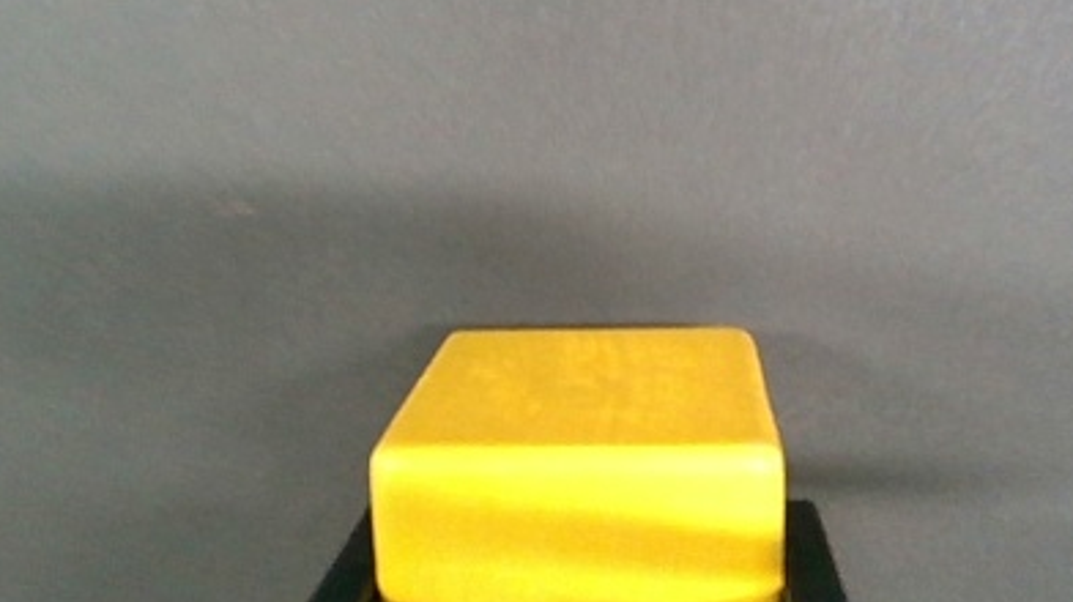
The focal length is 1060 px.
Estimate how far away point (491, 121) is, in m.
0.181
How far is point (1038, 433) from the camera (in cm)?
19.0
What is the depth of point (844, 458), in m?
0.190
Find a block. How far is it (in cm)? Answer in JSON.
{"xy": [581, 562], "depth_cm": 12.3}
